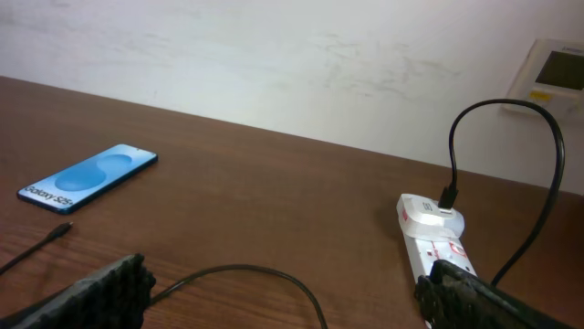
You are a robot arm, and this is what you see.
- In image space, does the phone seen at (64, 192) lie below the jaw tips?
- no
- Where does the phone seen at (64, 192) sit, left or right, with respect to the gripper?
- left
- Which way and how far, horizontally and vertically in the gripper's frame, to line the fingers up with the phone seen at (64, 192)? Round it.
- 27 cm left, 11 cm down
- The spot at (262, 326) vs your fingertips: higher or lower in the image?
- lower
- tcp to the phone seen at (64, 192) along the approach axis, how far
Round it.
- approx. 23 cm
